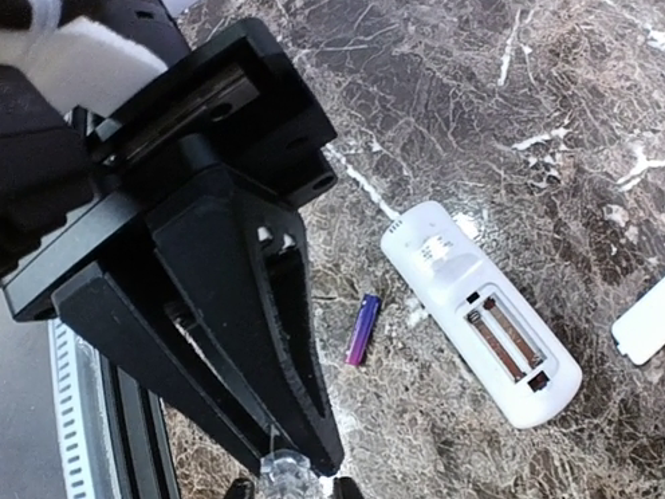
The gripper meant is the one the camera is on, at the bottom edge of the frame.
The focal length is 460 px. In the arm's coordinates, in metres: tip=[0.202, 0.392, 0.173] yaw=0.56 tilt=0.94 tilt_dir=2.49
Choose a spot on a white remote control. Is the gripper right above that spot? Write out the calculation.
White remote control: at (527, 370)
Where the gripper would land: (294, 497)
Gap right in the picture ≈ 0.060 m
Gap up in the picture ≈ 0.044 m
Picture right, in the arm's axes = (cos(yaw), sin(yaw)) = (cos(0.56), sin(0.56)) = (0.847, 0.531)
Picture up, in the arm's axes = (-sin(yaw), cos(yaw)) = (-0.531, 0.847)
Move = gap right · picture right + gap up · picture up = 0.060 · (0.847, 0.531) + 0.044 · (-0.531, 0.847) = (0.027, 0.069) m
Goal = tip + move = (0.202, 0.392) + (0.027, 0.069) = (0.229, 0.461) m
Distance to move = √(0.027² + 0.069²) = 0.074 m
Lined up (within 0.02 m)? 0.074 ≥ 0.02, so no
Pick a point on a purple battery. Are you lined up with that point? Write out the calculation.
Purple battery: at (369, 306)
Where the gripper would land: (294, 497)
Gap right in the picture ≈ -0.024 m (measured parallel to the ground, though from here the point appears right of the landing spot)
Gap up in the picture ≈ 0.094 m
Picture right, in the arm's axes = (cos(yaw), sin(yaw)) = (cos(0.56), sin(0.56)) = (0.847, 0.531)
Picture up, in the arm's axes = (-sin(yaw), cos(yaw)) = (-0.531, 0.847)
Move = gap right · picture right + gap up · picture up = -0.024 · (0.847, 0.531) + 0.094 · (-0.531, 0.847) = (-0.070, 0.067) m
Goal = tip + move = (0.202, 0.392) + (-0.070, 0.067) = (0.132, 0.459) m
Distance to move = √((-0.070)² + 0.067²) = 0.097 m
Lined up (within 0.02 m)? 0.097 ≥ 0.02, so no
